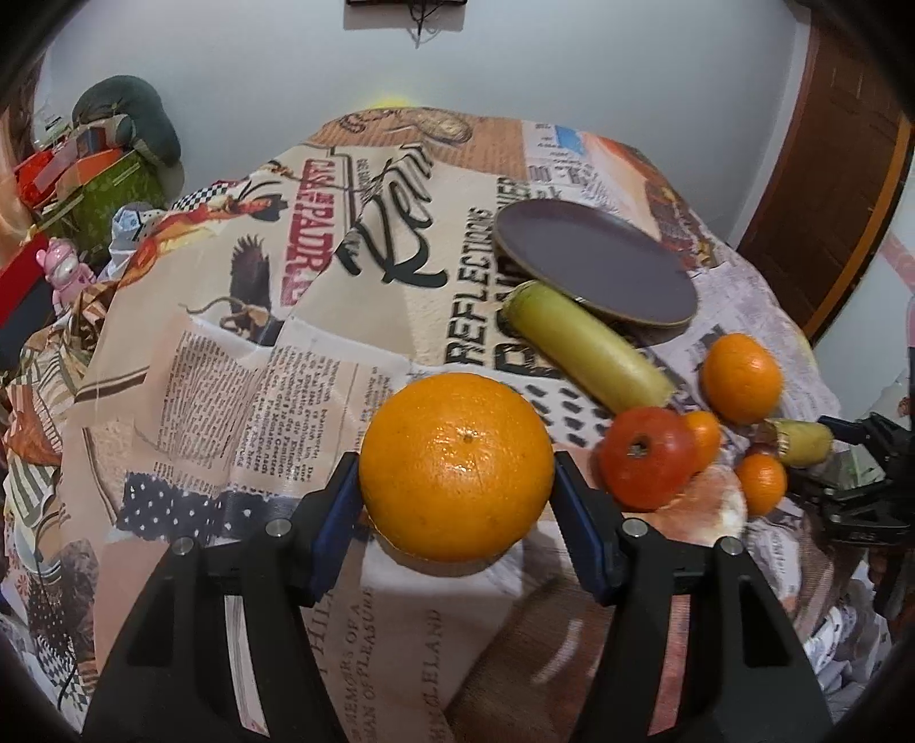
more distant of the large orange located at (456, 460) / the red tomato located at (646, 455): The red tomato.
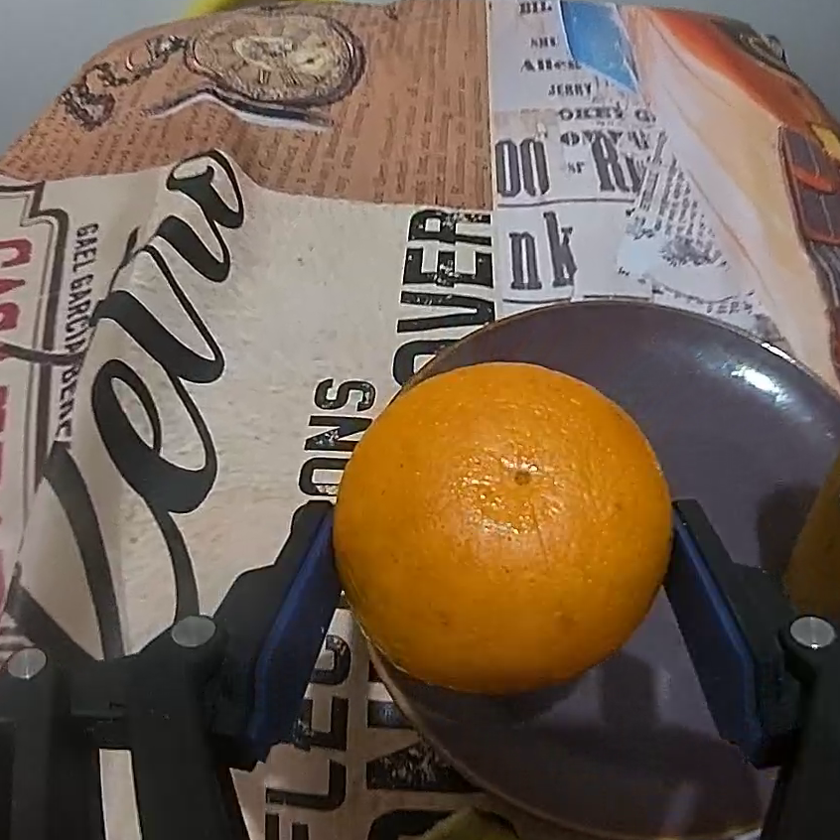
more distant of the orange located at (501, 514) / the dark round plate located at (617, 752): The dark round plate.
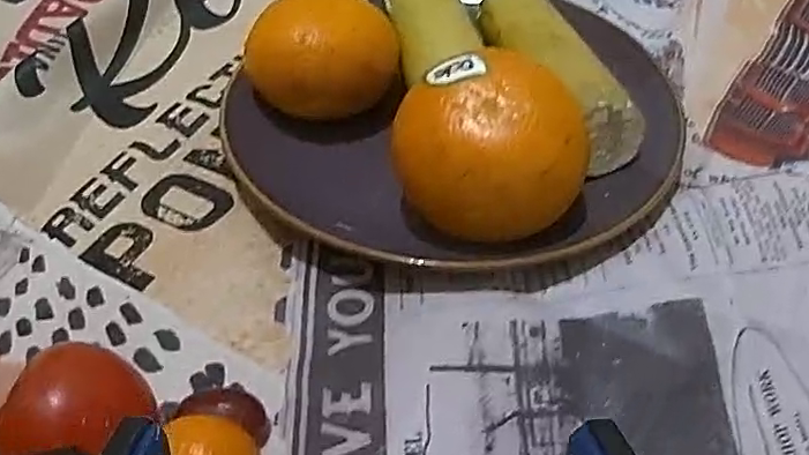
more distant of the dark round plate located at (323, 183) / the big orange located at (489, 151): The dark round plate.
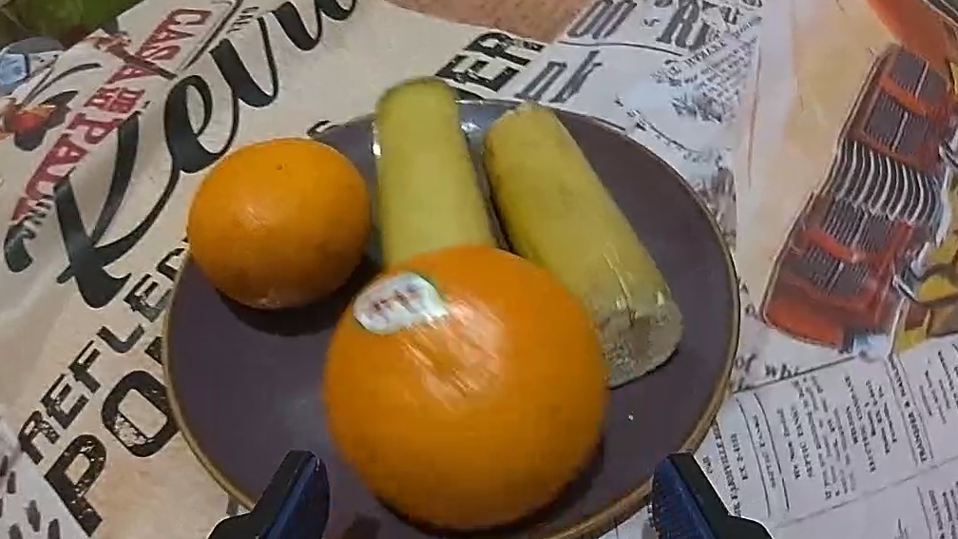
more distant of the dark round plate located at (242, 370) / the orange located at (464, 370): The dark round plate.
